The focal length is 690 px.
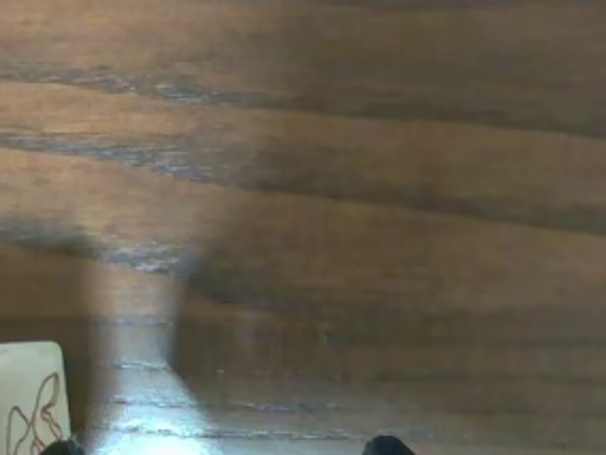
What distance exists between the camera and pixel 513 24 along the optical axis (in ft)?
0.377

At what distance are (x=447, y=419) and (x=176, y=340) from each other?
0.047 m

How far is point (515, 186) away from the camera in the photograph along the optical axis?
0.115 metres

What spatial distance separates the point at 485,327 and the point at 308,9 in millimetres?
60

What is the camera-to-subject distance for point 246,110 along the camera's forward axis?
0.118 meters

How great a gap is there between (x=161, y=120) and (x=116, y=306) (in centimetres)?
3.4

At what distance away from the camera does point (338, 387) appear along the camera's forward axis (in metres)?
0.118

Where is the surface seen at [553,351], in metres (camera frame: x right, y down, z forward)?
(0.039, 0.020, 0.115)

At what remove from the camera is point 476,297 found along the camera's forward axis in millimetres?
116

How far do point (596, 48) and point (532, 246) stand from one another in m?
0.032

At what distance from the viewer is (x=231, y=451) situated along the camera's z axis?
120 mm

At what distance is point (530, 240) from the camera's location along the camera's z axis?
0.115 m

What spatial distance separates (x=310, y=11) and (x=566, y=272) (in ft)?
0.193

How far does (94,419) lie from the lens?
12.1 cm

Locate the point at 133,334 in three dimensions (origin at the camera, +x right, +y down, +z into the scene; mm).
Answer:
(-30, 19, 120)

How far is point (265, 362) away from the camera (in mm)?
118

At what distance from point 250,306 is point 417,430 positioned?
34 mm

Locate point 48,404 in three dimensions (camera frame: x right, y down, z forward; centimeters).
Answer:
(-4.3, 3.0, 11.1)
